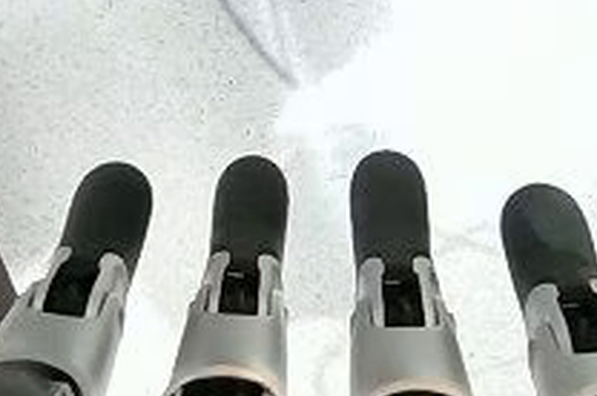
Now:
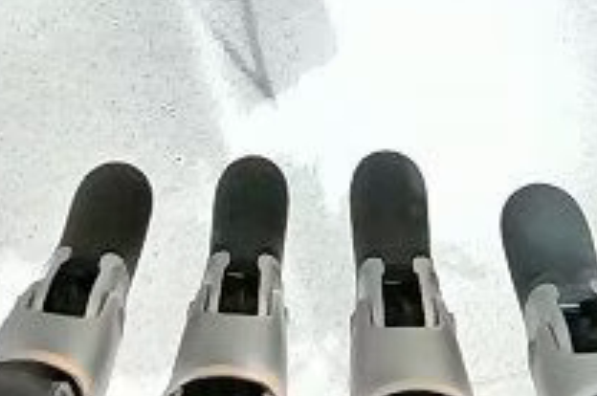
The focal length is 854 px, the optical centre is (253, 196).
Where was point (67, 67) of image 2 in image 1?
[135, 45]
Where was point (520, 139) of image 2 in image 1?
[595, 97]
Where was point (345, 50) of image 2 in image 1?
[413, 15]
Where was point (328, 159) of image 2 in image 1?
[398, 126]
